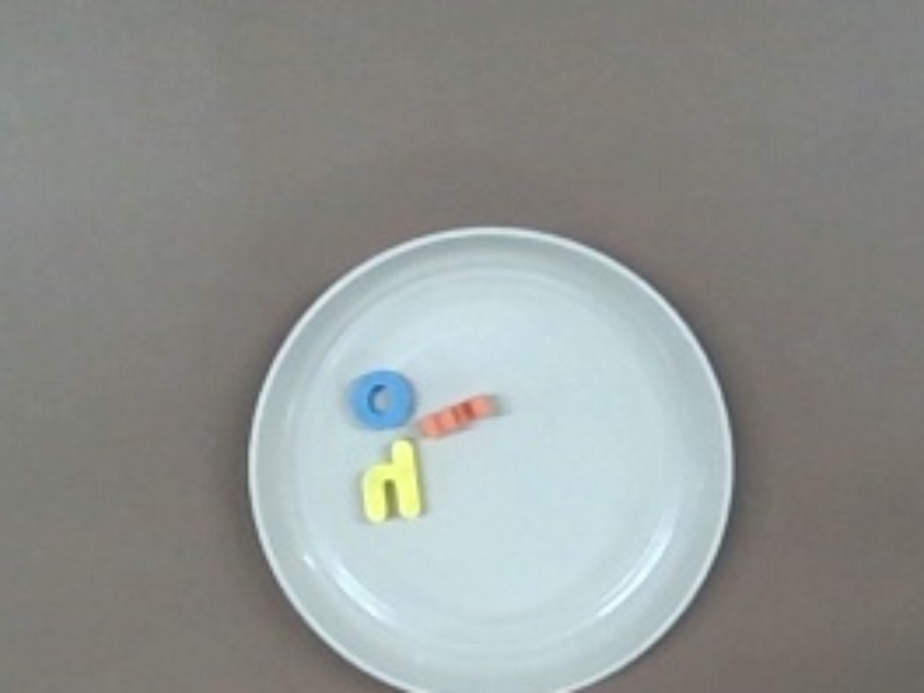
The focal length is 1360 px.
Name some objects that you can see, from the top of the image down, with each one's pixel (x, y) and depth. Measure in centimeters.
- blue letter o: [383, 400]; 56.7 cm
- yellow letter: [397, 477]; 57.1 cm

